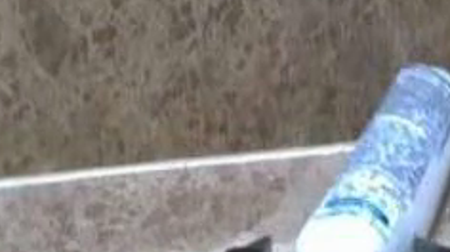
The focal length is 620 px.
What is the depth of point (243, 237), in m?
0.262
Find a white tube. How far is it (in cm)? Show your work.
Location: (370, 191)
Endpoints: (330, 189), (431, 229)
Apparent span = √((431 - 330)² + (229 - 189)²) = 109 px
Actual span ≈ 4.2 cm
Depth = focal length · actual span / apparent span = 620 · 4.2 / 109 = 23.9 cm
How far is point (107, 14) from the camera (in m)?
0.273
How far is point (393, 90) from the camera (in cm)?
28.0
